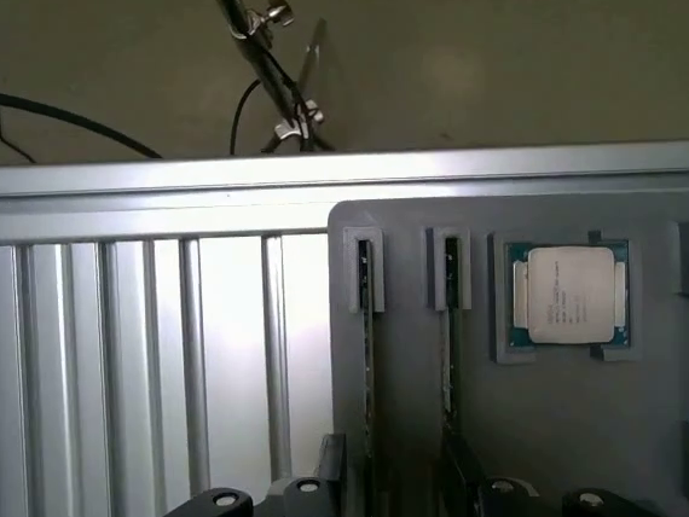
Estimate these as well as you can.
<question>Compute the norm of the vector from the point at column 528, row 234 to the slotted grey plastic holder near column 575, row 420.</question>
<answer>~8.9 centimeters.</answer>
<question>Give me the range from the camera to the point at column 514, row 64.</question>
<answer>~110.6 centimeters.</answer>
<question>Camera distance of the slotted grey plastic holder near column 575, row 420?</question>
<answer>~21.4 centimeters.</answer>
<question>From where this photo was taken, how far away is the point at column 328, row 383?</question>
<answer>~22.7 centimeters.</answer>
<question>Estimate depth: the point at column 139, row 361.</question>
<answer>~23.2 centimeters.</answer>
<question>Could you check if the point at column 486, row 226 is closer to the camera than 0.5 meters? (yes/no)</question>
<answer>Yes.</answer>
